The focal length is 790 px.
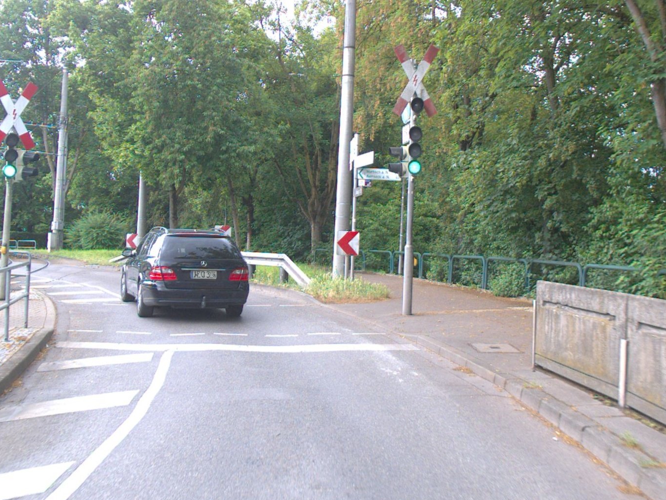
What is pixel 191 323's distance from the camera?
12.9 meters

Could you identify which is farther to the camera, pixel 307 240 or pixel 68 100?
pixel 68 100

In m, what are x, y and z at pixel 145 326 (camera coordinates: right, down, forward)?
(-2.90, 1.12, 12.35)

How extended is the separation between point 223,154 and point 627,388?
23805 mm

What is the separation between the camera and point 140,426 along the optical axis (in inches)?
251

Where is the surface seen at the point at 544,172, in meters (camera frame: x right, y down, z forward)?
(4.41, -1.53, 16.50)

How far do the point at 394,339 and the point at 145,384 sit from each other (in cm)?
428

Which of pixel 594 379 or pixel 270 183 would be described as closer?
pixel 594 379

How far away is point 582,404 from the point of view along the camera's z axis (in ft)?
22.0

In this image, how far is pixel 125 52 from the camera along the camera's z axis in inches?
1285

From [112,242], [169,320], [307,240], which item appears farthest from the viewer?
[112,242]

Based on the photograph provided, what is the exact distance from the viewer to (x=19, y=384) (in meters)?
7.94

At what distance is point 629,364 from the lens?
253 inches

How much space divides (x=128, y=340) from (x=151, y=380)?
288 centimetres

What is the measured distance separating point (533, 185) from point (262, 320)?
7.68m

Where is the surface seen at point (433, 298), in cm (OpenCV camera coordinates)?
(213, 98, 1678)

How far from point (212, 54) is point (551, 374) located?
2271 cm

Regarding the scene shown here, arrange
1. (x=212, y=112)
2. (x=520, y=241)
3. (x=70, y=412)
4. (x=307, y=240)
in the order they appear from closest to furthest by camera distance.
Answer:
(x=70, y=412) < (x=520, y=241) < (x=212, y=112) < (x=307, y=240)

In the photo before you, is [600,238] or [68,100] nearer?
[600,238]

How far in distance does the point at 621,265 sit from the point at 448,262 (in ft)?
37.8

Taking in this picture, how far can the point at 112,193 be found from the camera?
5719cm

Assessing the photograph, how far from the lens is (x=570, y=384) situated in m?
7.57

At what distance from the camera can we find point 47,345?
10.2 meters
